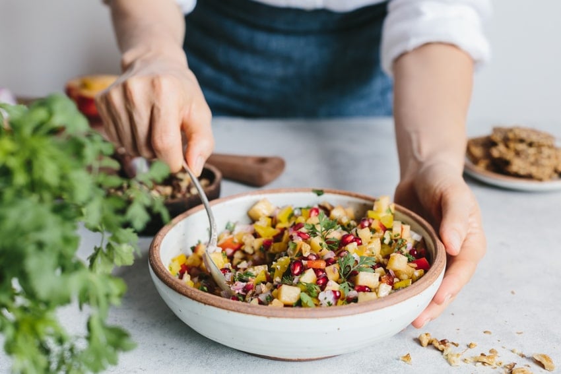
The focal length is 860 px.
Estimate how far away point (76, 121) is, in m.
0.541
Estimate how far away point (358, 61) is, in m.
1.341
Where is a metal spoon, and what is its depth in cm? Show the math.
Pixel: (213, 237)
Edge pixels: (184, 160), (225, 295)
Apparent size = √((225 - 184)² + (295 - 160)²) = 141 px
True size ≈ 12.3 cm
Depth = focal length × true size / apparent size = 860 × 12.3 / 141 = 75.0 cm
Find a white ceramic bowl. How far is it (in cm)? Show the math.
Pixel: (276, 320)
Edge pixels: (152, 273), (426, 305)
Apparent size = √((426 - 152)² + (305 - 273)²) = 276 px
True size ≈ 21.5 cm
Depth = focal length × true size / apparent size = 860 × 21.5 / 276 = 67.0 cm
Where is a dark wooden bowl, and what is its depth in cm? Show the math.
Pixel: (187, 200)
Edge pixels: (141, 235), (221, 173)
Apparent size = √((221 - 141)² + (235 - 173)²) = 101 px
True size ≈ 10.7 cm
Depth = focal length × true size / apparent size = 860 × 10.7 / 101 = 91.1 cm
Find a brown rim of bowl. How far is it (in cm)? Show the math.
Pixel: (296, 312)
Edge pixels: (151, 267), (441, 270)
Apparent size = √((441 - 151)² + (270 - 267)²) = 290 px
True size ≈ 22.5 cm
Depth = focal length × true size / apparent size = 860 × 22.5 / 290 = 66.7 cm
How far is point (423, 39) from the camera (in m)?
1.061
